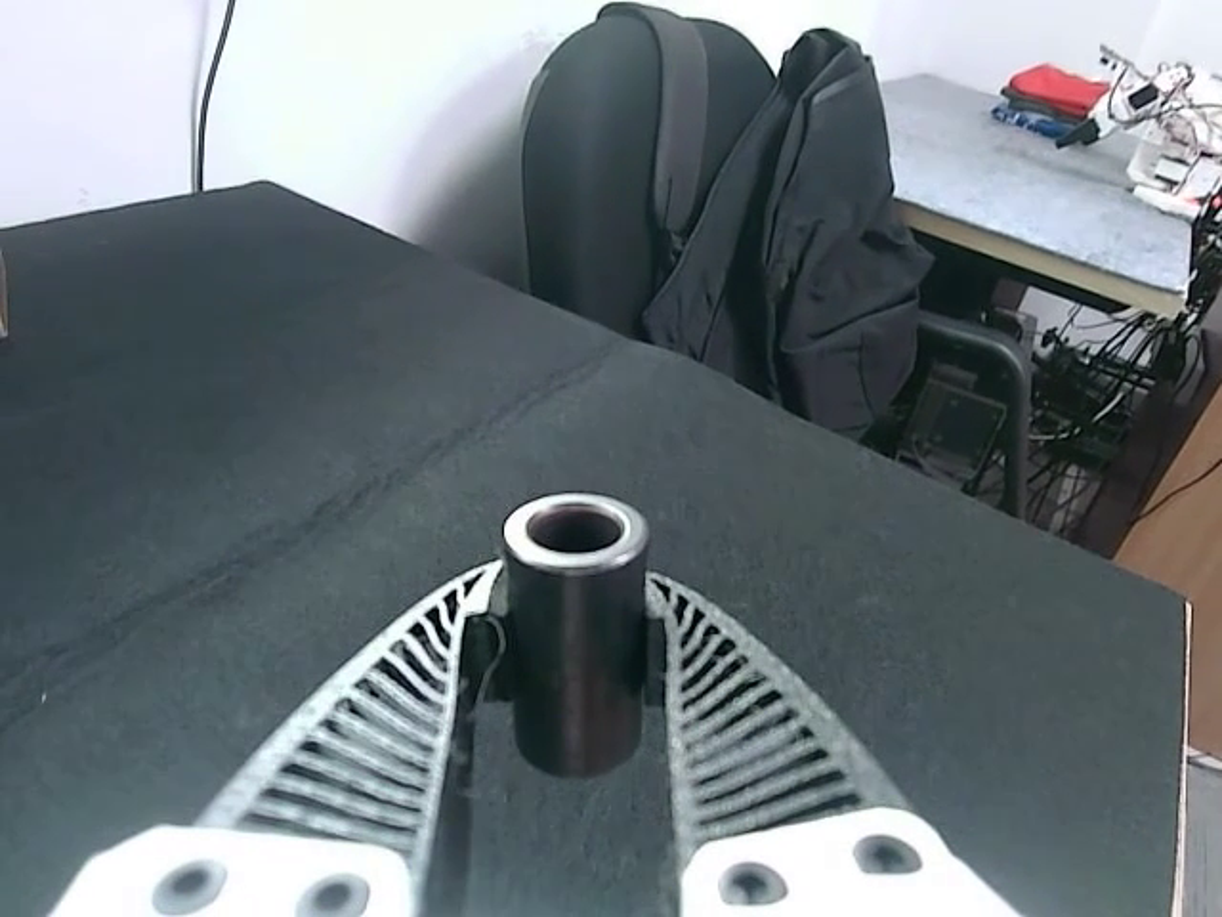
Operator: Please report the distance between the lens and the black sleeve at (575, 669). (in inches)
Robot: 4.7 in
Operator: I need the width of the black sleeve at (575, 669). (in inches)
Robot: 0.8 in
Operator: How far does the black sleeve at (575, 669) extend at its longest (inches)?
Robot: 1.6 in
